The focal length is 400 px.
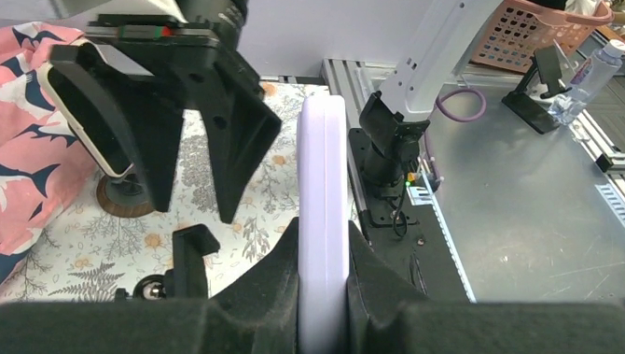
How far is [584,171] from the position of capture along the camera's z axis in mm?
738

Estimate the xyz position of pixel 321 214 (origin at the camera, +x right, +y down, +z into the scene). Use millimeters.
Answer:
(2, 9, 97)

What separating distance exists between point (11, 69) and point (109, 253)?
1.064ft

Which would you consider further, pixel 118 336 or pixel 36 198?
pixel 36 198

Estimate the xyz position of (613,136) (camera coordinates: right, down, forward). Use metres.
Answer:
(1.782, -0.238, 2.261)

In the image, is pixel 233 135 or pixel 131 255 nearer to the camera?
pixel 233 135

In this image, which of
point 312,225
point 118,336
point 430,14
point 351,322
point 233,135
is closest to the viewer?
point 118,336

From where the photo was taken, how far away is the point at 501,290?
0.54 metres

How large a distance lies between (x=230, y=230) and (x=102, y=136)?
7.62 inches

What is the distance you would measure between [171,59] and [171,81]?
4.8cm

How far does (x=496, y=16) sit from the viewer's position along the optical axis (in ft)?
2.67

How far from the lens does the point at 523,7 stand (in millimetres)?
786

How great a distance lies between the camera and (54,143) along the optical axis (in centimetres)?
52.3

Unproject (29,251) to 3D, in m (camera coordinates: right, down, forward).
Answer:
(-0.336, 0.089, 0.490)

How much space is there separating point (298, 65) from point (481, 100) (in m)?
0.40

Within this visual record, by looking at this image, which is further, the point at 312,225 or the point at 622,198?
the point at 622,198

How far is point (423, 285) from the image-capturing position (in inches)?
20.94

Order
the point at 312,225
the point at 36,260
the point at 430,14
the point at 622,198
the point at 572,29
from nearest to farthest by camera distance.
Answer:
the point at 312,225, the point at 430,14, the point at 36,260, the point at 622,198, the point at 572,29

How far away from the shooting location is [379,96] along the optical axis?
1.750ft

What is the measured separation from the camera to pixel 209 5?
239mm

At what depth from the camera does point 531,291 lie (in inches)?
21.58

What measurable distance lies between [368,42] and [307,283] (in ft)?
2.65

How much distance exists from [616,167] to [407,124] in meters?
0.52
